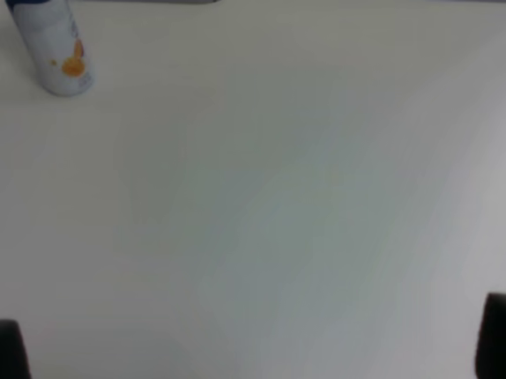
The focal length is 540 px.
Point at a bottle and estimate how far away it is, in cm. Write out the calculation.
Location: (55, 48)
Opposite edges: (29, 52), (78, 32)
Size in pixels = √((78 − 29)² + (52 − 32)²) = 53 px
Real size ≈ 4.5 cm
Depth = focal length × real size / size in pixels = 540 × 4.5 / 53 = 45.8 cm
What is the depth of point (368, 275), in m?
0.410
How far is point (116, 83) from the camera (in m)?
0.529
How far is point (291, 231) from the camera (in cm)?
43.3
